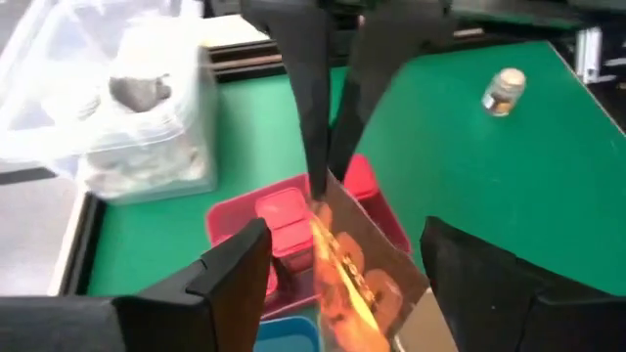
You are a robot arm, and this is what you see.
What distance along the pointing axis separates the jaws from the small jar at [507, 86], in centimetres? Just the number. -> 35
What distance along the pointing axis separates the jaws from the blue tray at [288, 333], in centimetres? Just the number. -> 15
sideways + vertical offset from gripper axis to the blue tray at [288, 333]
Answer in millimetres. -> left: 39, down: 202
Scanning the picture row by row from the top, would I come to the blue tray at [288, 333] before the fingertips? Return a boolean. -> False
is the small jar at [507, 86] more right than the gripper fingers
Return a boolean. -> True
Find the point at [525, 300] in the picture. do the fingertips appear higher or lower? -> Higher
